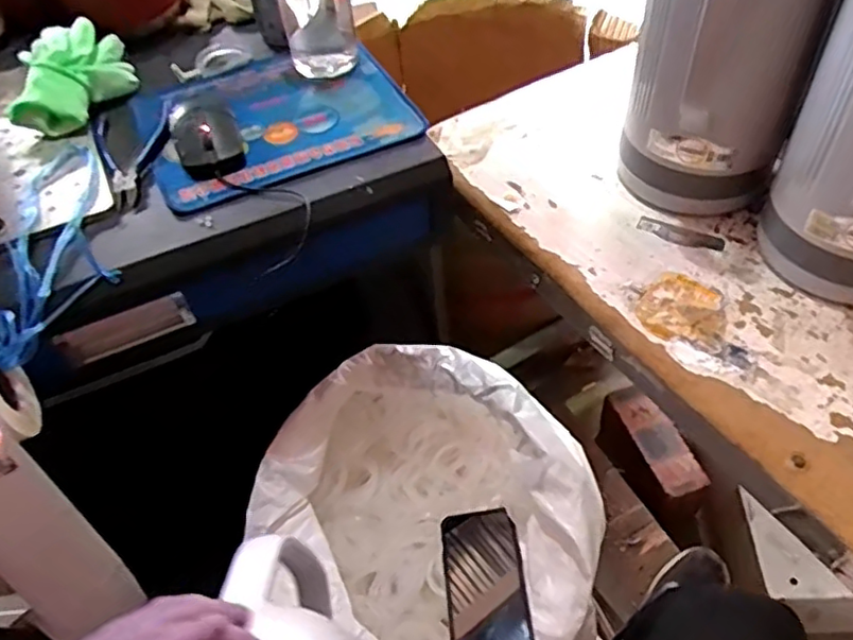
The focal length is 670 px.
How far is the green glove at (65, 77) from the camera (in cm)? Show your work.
Opposite edges: (9, 120), (121, 40)
Physical size ≈ 14.0 cm
Apparent size = √((121 - 9)² + (120 - 40)²) = 138 px
Distance from the camera = focal length × physical size / apparent size = 670 × 14.0 / 138 = 68.0 cm
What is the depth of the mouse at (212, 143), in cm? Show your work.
Opposite edges: (191, 98), (221, 177)
Physical size ≈ 8.2 cm
Apparent size = √((221 - 191)² + (177 - 98)²) = 85 px
Distance from the camera = focal length × physical size / apparent size = 670 × 8.2 / 85 = 64.6 cm
